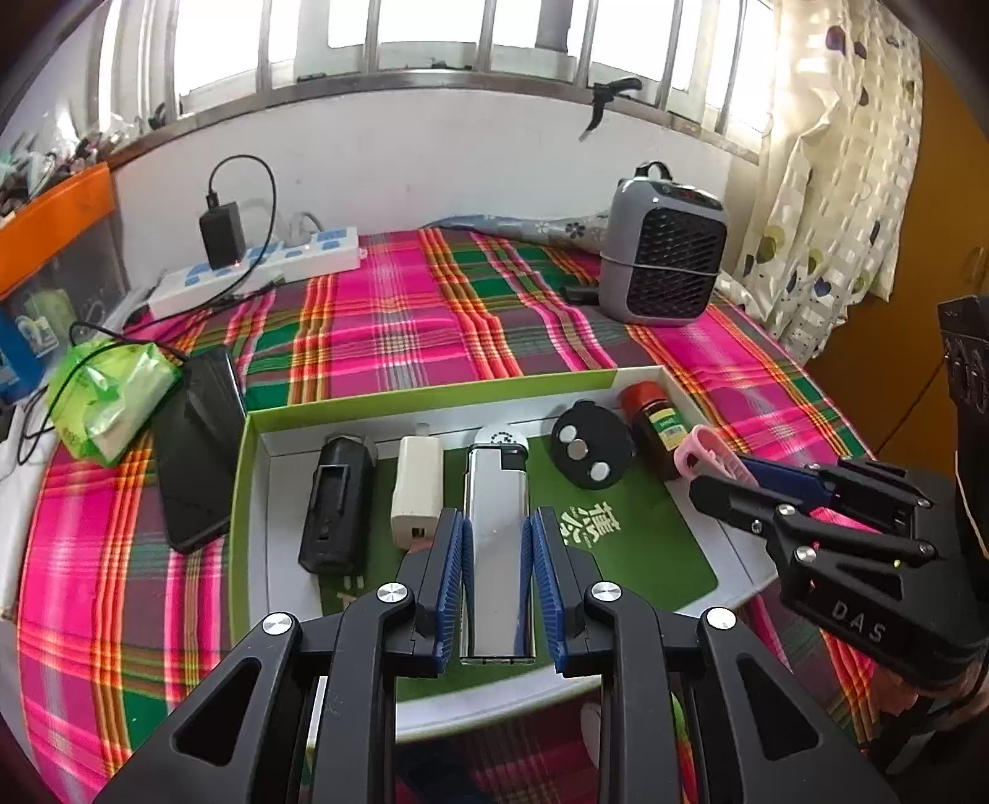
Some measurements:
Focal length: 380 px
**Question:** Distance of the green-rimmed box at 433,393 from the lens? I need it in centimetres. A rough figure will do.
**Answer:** 18 cm

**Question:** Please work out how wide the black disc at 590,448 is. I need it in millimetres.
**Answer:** 46 mm

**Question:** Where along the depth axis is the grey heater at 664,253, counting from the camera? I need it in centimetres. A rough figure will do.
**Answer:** 26 cm

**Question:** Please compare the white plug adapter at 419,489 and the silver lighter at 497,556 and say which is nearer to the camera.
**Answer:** the silver lighter

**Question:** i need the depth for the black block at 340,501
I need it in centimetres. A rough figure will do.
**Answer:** 15 cm

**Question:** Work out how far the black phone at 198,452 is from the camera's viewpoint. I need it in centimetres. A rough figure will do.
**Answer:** 18 cm

